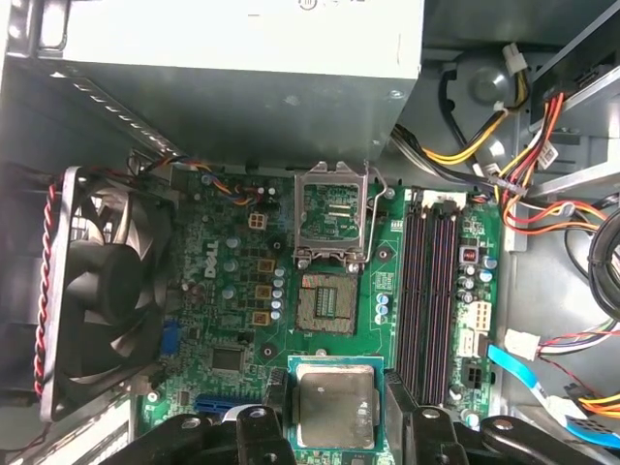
need distance the black fan at <98, 292> to the motherboard at <224, 263>
Report lengths in inches. Number only. Answer: 4.6
Which of the cpu at <334, 416> and the motherboard at <224, 263> is at the front, depth-wise? Answer: cpu
What's the distance from my viewpoint to the socket at <328, 303>, in inches? Number only. Answer: 10.5
Is the grey power supply at <243, 49> less than 10 in away from where the picture was taken? Answer: yep
i need the depth for the black fan at <98, 292>
Report lengths in inches. Number only. Answer: 6.3
